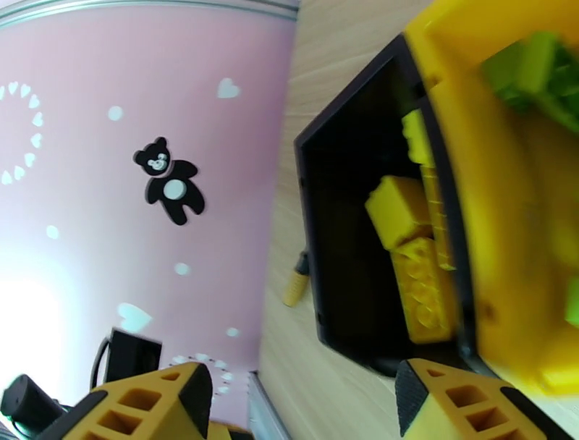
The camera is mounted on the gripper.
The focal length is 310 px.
**Depth to the yellow bin seen at [499, 239], please. In mm, please. Answer in a sentence.**
The camera is 86 millimetres from the yellow bin seen at [499, 239].

**Need depth of the spot at pixel [304, 273] from the camera. In mm, please. Answer in a sentence.**
It's about 354 millimetres away.

**Depth to the spot at pixel [536, 169], please. In mm, please. Tell me briefly.**
About 121 millimetres.

